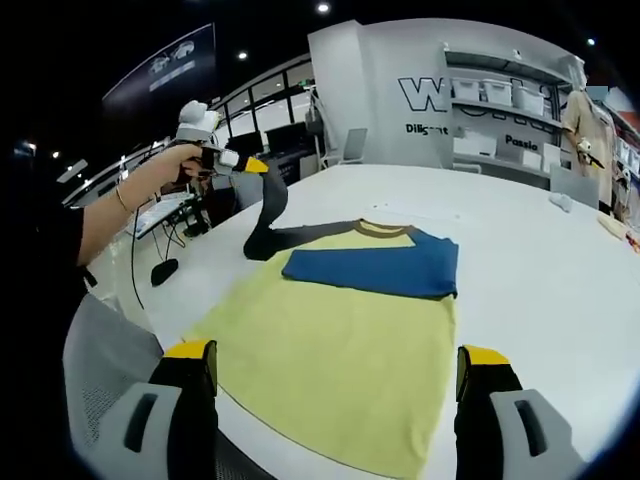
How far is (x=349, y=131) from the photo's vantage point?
86.82 inches

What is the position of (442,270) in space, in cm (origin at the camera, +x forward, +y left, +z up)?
(29.8, -17.3, -3.2)

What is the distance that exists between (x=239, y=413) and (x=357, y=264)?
0.290m

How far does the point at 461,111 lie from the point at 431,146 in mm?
631

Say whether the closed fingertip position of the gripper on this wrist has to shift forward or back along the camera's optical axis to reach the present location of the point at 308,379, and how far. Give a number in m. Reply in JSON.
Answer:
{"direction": "forward", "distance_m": 0.074}

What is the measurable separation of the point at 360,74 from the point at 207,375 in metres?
2.799

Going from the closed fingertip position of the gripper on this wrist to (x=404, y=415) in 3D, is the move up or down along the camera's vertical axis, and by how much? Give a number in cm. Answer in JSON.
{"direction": "down", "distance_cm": 10.6}

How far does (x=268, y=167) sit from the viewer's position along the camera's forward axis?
1.154ft

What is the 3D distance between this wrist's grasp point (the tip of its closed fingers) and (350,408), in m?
0.111

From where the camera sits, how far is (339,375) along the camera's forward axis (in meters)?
0.202

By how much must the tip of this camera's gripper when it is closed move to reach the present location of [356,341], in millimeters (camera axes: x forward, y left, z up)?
(109, -18, -55)

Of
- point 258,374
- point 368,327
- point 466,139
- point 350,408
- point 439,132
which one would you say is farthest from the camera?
point 439,132

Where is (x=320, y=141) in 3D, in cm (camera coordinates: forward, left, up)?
(246.0, 15.0, 140.5)

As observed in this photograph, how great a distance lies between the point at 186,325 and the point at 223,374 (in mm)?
141

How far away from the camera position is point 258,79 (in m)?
2.902

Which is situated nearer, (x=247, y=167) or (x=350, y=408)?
(x=350, y=408)

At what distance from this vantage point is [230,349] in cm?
24.3

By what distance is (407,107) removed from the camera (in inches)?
79.76

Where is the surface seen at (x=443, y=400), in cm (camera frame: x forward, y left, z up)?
(15.2, -11.4, -15.3)

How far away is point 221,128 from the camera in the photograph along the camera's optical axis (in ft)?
13.419

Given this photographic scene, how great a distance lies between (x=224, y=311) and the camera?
307mm

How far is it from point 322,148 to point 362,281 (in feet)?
8.593

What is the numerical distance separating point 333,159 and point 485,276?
249.6 cm

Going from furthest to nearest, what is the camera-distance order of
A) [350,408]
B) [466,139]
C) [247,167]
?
[466,139]
[247,167]
[350,408]

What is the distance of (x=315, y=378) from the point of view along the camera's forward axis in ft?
0.662

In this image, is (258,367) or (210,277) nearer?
(258,367)
